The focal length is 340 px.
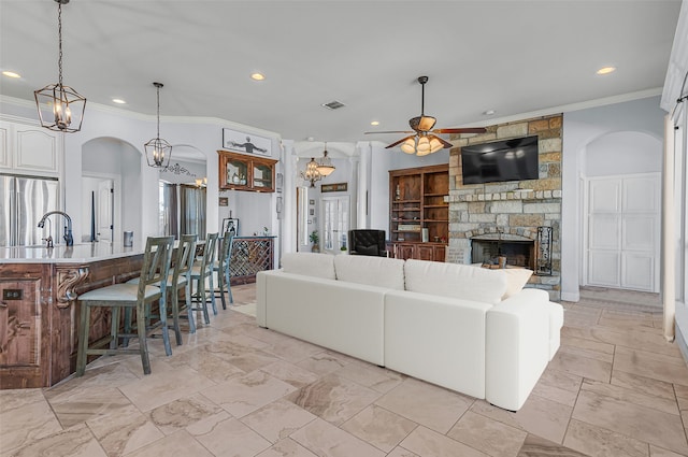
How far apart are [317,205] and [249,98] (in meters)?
5.64

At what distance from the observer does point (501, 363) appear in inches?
80.0

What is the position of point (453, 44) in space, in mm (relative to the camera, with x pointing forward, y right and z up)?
(3229, 1041, 1754)

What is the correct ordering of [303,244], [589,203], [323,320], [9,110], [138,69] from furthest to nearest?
[303,244]
[589,203]
[9,110]
[138,69]
[323,320]

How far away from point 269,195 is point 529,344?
5.54m

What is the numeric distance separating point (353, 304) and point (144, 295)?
1.60 m

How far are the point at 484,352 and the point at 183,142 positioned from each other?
5488mm

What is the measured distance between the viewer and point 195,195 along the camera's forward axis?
332 inches

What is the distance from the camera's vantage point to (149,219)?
18.0 feet

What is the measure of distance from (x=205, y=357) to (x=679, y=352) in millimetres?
4180

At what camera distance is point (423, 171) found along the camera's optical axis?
727 centimetres

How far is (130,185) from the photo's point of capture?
20.4 feet

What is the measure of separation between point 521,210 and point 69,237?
19.5ft

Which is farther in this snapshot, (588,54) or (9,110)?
(9,110)

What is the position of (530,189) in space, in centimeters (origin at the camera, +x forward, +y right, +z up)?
(531, 293, 61)

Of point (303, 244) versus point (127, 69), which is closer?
point (127, 69)

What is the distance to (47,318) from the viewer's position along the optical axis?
7.66 ft

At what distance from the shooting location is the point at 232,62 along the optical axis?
3621mm

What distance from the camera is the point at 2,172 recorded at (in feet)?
14.5

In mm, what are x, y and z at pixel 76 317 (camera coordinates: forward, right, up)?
(2516, -1986, -663)

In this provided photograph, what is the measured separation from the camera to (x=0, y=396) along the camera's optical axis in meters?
2.20

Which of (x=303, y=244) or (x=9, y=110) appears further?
(x=303, y=244)

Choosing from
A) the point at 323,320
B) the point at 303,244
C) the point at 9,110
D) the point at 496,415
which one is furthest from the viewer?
the point at 303,244
